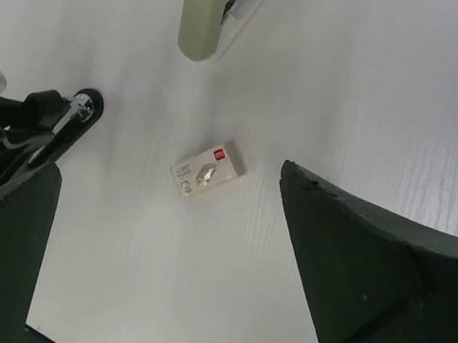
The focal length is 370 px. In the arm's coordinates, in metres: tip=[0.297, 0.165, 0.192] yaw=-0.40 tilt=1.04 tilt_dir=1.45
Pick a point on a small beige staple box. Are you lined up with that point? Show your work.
Small beige staple box: at (218, 165)
Where the gripper would land, going straight down: (264, 165)
Offset right in the picture ~ -0.035 m
Offset up in the picture ~ 0.000 m
Picture right, in the arm's axes = (cos(yaw), sin(yaw)) = (cos(-0.40), sin(-0.40)) = (0.921, -0.389)
Picture up, in the arm's axes = (-sin(yaw), cos(yaw)) = (0.389, 0.921)
Move = offset right * picture right + offset up * picture up = -0.035 * (0.921, -0.389) + 0.000 * (0.389, 0.921) = (-0.032, 0.014) m
Goal = tip + move = (0.297, 0.165) + (-0.032, 0.014) = (0.265, 0.179) m
Distance to move = sqrt((-0.032)**2 + 0.014**2) = 0.035 m
Lined up (within 0.02 m)? 0.035 >= 0.02, so no
